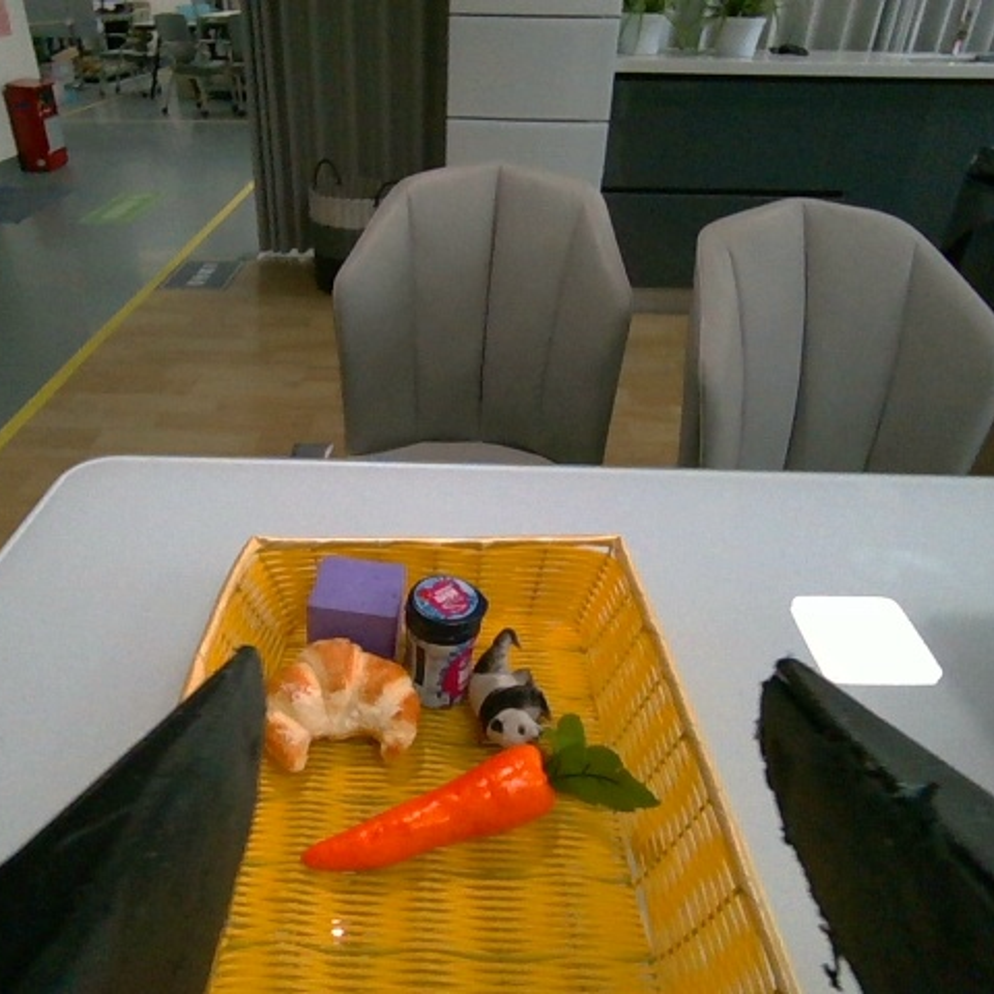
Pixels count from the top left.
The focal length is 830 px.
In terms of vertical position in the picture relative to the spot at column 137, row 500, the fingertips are further down.
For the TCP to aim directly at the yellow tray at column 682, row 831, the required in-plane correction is 121 mm right and 288 mm down.
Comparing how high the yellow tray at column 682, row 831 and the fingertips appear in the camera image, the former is lower.
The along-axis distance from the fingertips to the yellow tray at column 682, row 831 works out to 206 mm.
